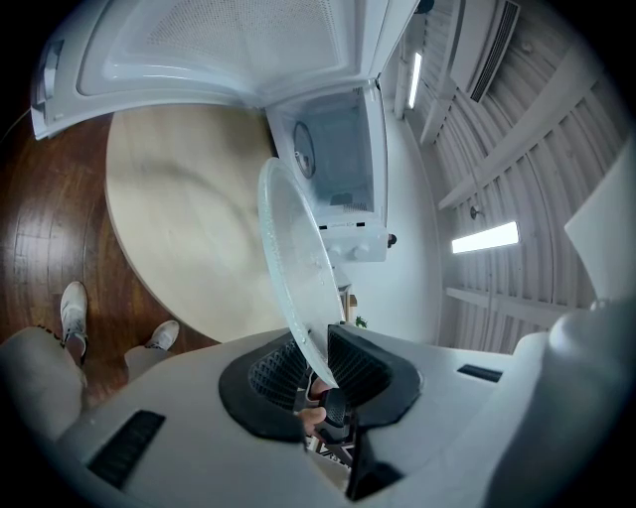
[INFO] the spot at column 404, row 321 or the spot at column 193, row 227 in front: the spot at column 193, row 227
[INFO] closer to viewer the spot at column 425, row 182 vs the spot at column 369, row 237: the spot at column 369, row 237
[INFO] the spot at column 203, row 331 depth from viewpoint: 150 millimetres
